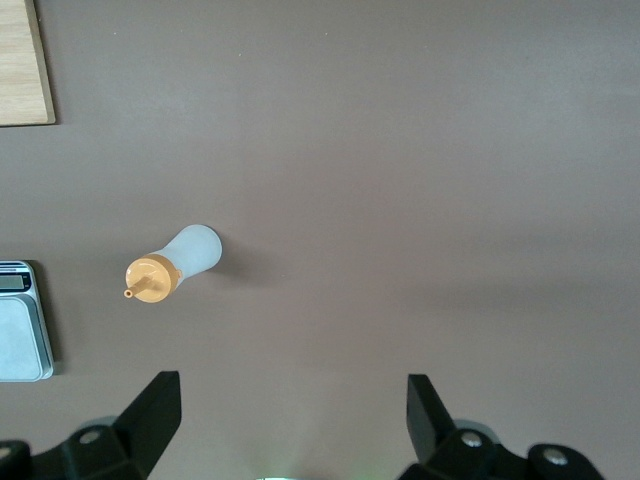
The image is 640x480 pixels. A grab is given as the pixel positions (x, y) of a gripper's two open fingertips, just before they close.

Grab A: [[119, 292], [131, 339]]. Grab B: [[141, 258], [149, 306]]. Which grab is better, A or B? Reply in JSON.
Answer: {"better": "B", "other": "misses"}

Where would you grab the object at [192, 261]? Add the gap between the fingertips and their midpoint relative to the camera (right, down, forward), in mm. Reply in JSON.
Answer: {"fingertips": [[113, 285], [182, 285]], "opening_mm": 80, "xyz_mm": [-195, 49, 429]}

